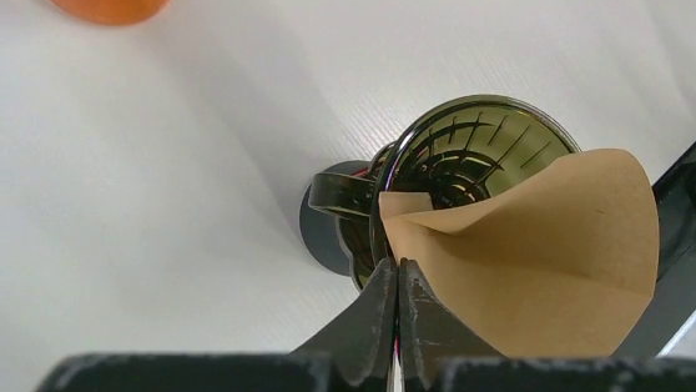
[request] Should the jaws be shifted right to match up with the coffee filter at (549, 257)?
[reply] Yes.
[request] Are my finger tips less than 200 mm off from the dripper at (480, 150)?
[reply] Yes.
